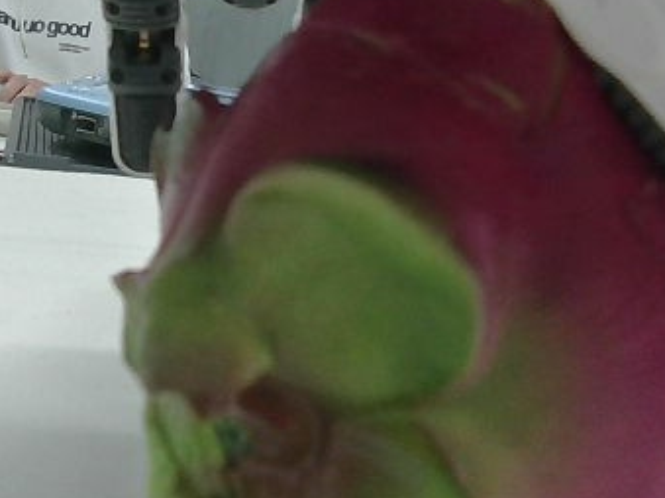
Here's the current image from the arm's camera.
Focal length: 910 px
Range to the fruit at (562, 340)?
Estimated at 9.6 cm.
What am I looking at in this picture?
A dragon fruit with deep pink skin and green scales fills most of the view, with a white surface, some grey and black equipment and printed lettering in the background.
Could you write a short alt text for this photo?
A blurry close-up of a pink and green dragon fruit above a white surface, with dark equipment behind it.
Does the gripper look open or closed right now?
I can't tell for sure, because the close-up view hides most of the gripper.
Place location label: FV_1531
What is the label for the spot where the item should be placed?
FV_1531
